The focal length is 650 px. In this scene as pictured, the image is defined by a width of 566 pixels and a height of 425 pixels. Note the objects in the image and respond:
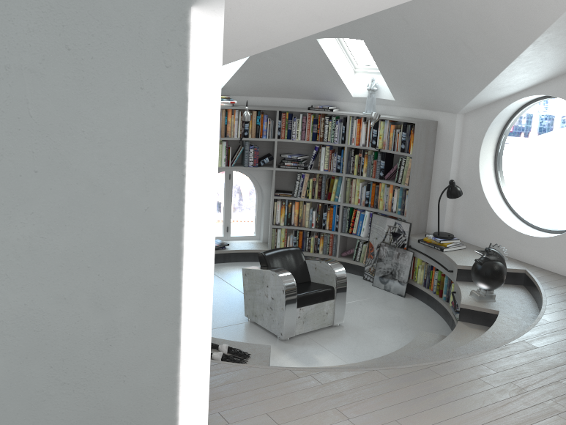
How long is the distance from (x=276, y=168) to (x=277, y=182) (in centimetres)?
40

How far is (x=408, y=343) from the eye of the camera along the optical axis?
653 cm

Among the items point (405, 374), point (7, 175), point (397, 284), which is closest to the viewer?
point (7, 175)

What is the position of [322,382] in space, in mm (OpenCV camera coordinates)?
(250, 1080, 4200)

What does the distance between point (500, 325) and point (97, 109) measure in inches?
172

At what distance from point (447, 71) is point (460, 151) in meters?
1.34

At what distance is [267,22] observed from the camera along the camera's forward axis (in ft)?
12.8

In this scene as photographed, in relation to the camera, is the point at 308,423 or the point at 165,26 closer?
the point at 165,26

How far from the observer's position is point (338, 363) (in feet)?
19.7

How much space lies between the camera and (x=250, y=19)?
12.5 ft

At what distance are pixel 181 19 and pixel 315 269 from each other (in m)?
4.50

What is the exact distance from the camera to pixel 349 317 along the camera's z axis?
7063mm

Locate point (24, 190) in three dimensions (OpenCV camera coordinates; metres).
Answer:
(-1.00, -0.09, 2.47)

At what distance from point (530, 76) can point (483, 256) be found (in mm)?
1796

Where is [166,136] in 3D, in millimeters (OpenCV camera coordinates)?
(-497, -324, 2744)

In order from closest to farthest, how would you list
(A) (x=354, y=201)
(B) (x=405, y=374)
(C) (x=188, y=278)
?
(C) (x=188, y=278) → (B) (x=405, y=374) → (A) (x=354, y=201)

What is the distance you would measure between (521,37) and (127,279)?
397cm

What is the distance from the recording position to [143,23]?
2.57m

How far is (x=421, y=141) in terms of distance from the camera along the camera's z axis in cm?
763

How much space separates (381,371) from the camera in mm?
4403

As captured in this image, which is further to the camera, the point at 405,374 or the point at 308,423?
the point at 405,374

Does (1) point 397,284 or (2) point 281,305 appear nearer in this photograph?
(2) point 281,305

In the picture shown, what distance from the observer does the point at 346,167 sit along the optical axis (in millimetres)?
8293
